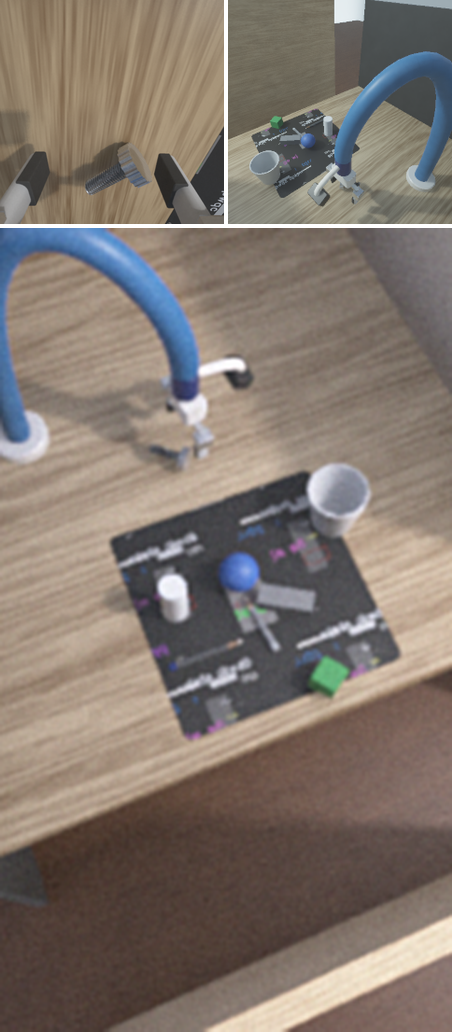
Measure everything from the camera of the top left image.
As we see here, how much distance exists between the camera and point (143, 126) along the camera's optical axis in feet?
0.455

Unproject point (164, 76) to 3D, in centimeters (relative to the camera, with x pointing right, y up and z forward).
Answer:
(4.2, 2.9, 11.8)

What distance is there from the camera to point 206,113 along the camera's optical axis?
133 millimetres

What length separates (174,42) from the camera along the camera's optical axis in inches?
4.24

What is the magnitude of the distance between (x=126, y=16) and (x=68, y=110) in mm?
88

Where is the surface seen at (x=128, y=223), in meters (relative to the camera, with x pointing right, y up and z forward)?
(0.024, -0.165, 0.211)

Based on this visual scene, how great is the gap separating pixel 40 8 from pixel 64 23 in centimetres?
1.9

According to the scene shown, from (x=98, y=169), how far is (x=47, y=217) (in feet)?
0.435

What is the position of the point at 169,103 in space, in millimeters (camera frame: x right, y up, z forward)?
(51, 8, 129)

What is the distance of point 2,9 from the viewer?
0.313ft

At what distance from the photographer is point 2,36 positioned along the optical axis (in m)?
0.103

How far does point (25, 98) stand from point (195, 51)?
0.484 ft

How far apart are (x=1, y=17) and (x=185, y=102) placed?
6.31 inches

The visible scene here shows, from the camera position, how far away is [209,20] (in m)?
0.102

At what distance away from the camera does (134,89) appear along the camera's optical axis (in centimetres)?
12.3

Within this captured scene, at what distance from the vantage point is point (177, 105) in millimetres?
130

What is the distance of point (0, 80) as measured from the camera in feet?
0.384
